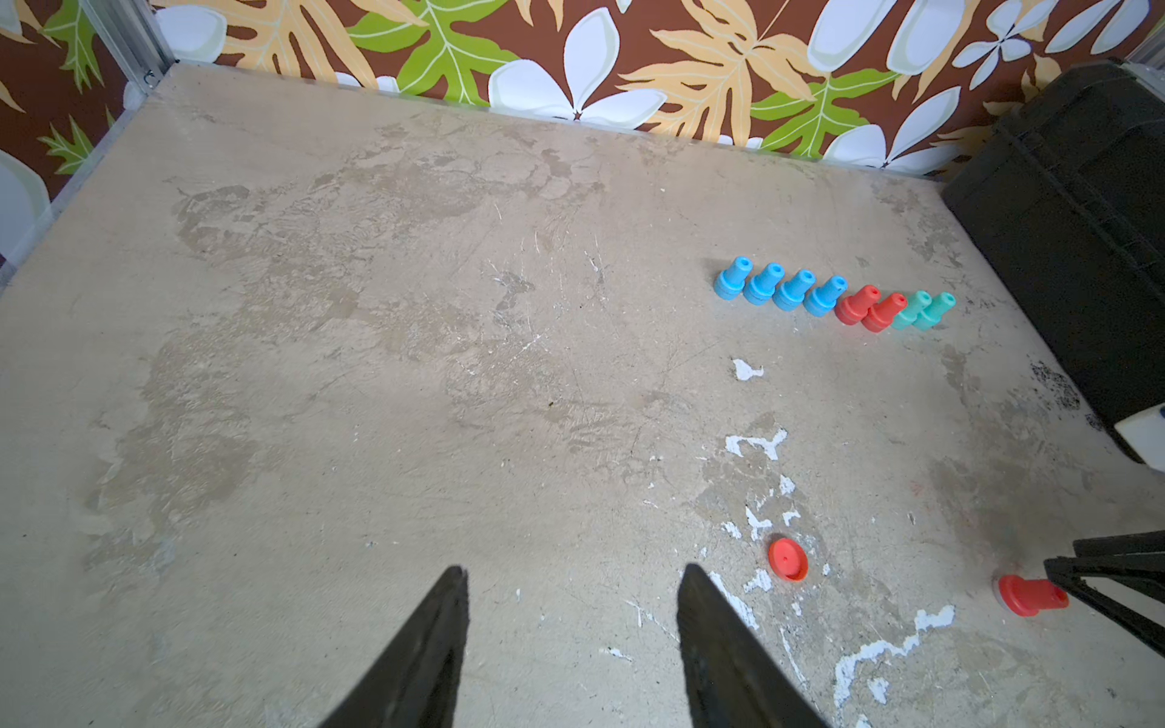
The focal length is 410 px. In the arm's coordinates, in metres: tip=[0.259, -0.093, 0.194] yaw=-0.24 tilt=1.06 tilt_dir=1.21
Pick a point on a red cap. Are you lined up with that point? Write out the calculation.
Red cap: at (786, 554)
Going straight down, the gripper lands at: (514, 621)
Offset right in the picture ≈ 0.193 m
Offset up in the picture ≈ 0.038 m
Picture right, in the arm's axes = (cos(yaw), sin(yaw)) = (cos(-0.24), sin(-0.24)) = (0.971, -0.238)
Picture up, in the arm's axes = (-sin(yaw), cos(yaw)) = (0.238, 0.971)
Move = offset right × picture right + offset up × picture up = 0.193 × (0.971, -0.238) + 0.038 × (0.238, 0.971) = (0.196, -0.009) m
Target = tip + move = (0.259, -0.093) + (0.196, -0.009) = (0.455, -0.102) m
Distance to move = √(0.196² + (-0.009)²) = 0.196 m
Lined up (within 0.02 m)? 0.196 ≥ 0.02, so no
